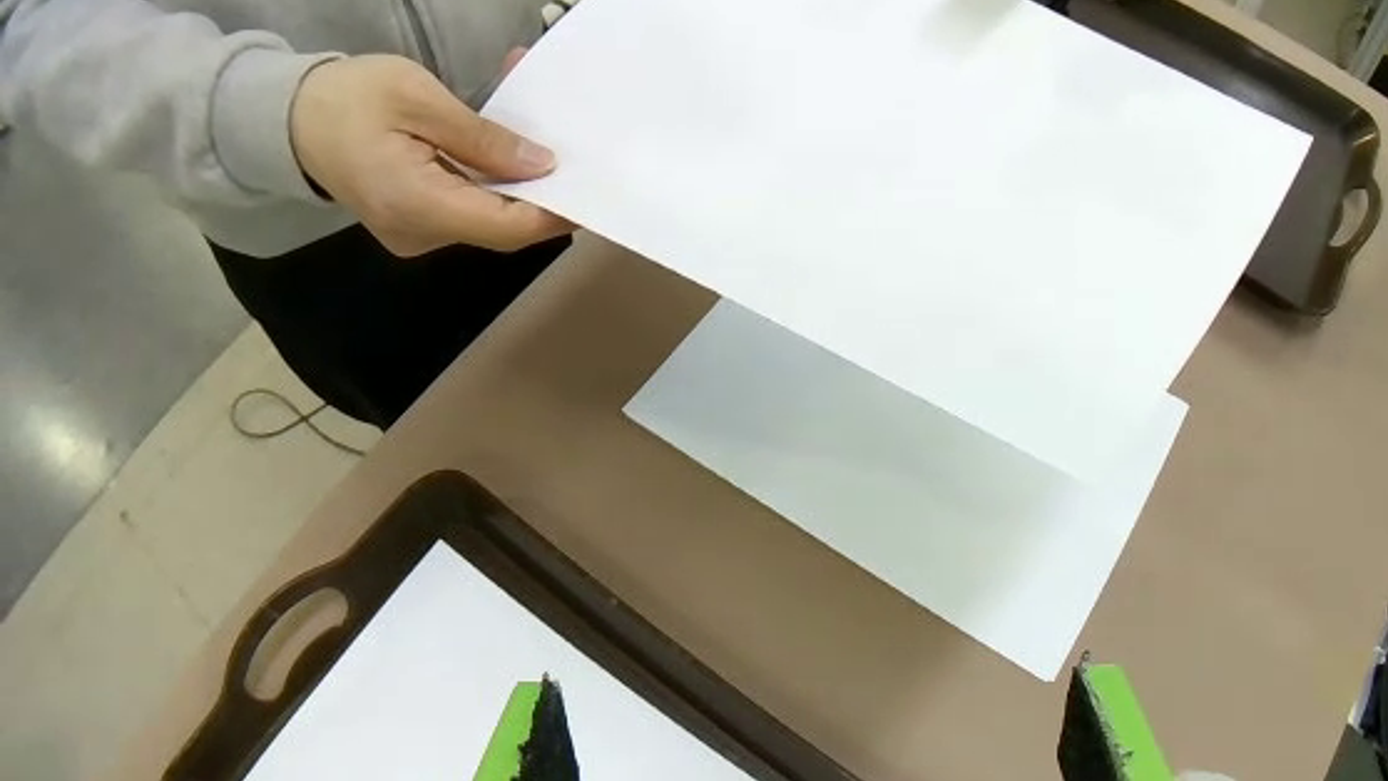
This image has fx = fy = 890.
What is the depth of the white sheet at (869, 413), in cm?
56.2
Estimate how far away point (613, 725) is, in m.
0.46
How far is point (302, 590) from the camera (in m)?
0.46
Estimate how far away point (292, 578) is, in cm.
46.0
